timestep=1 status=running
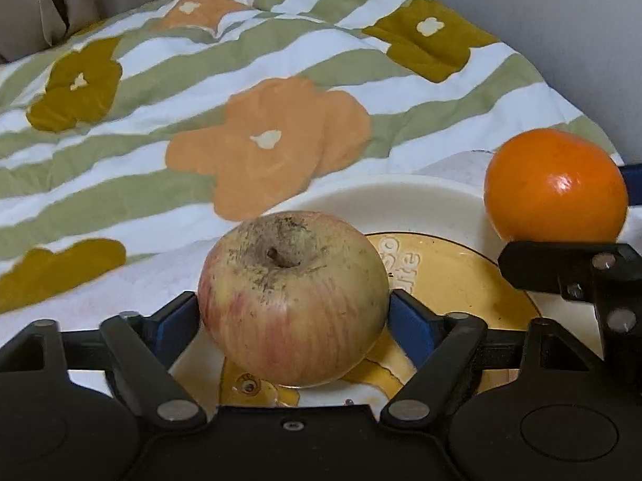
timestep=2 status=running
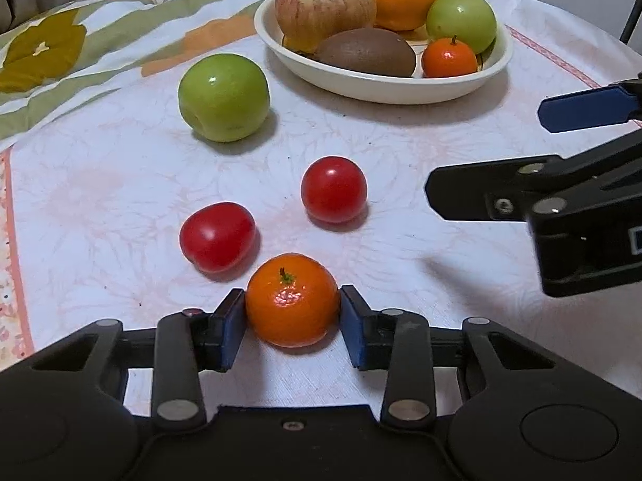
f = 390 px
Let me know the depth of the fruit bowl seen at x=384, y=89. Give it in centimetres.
Approx. 21.5 centimeters

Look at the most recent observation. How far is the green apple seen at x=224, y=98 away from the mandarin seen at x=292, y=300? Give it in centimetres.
Approx. 11.9 centimeters

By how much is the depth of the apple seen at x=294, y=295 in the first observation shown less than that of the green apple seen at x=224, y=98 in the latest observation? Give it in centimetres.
8.3 centimeters

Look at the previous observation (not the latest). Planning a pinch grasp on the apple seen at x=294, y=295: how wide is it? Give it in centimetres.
Approx. 6.4 centimeters

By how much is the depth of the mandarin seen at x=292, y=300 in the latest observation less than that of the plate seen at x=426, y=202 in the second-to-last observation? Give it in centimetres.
6.0 centimeters

